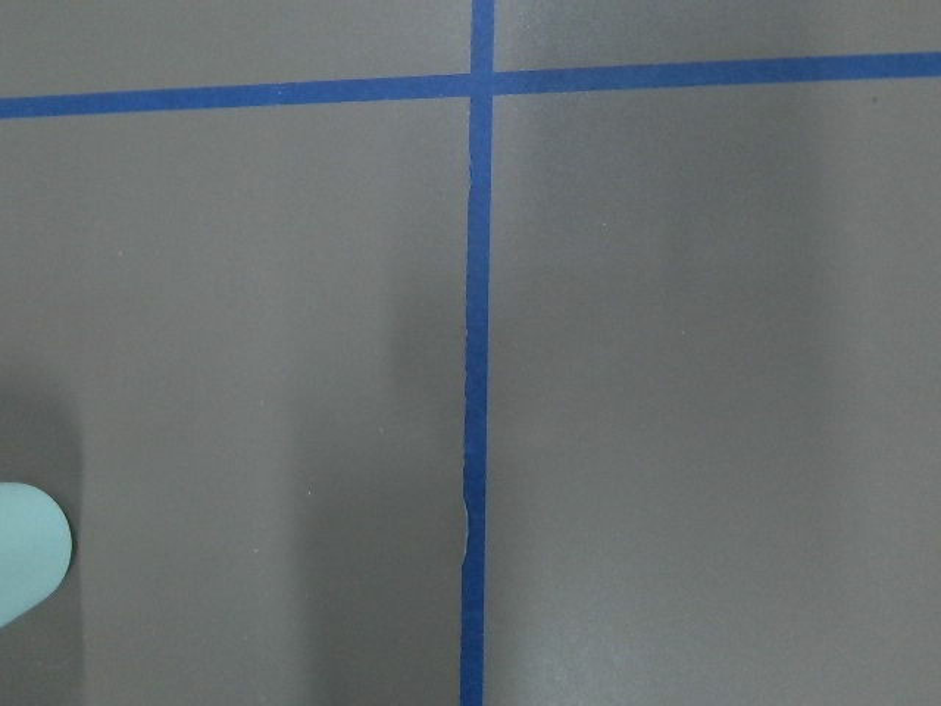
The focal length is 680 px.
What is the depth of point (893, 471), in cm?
27.3
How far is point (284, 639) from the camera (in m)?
0.304
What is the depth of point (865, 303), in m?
0.276
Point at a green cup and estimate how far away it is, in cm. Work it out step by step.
Location: (22, 552)
Endpoints: (36, 489), (36, 606)
Span in pixels = 606 - 489 = 117 px
Real span: about 5.2 cm
Depth = focal length * real span / span in pixels = 680 * 5.2 / 117 = 30.2 cm
